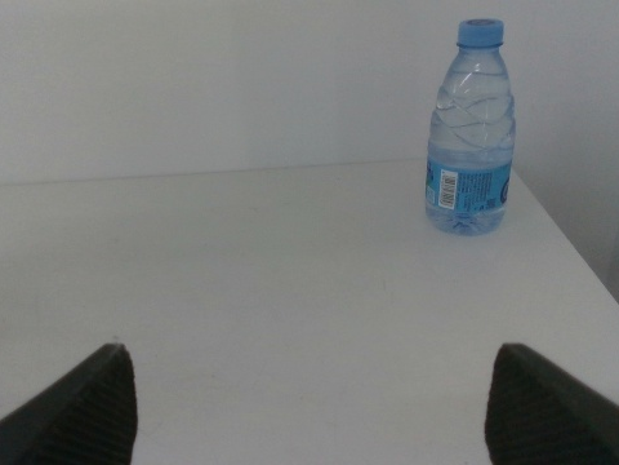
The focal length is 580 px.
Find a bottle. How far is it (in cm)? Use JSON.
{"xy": [471, 123], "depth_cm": 43.6}
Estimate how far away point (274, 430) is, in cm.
32.6
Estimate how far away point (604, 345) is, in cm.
36.5
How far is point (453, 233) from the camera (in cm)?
48.5
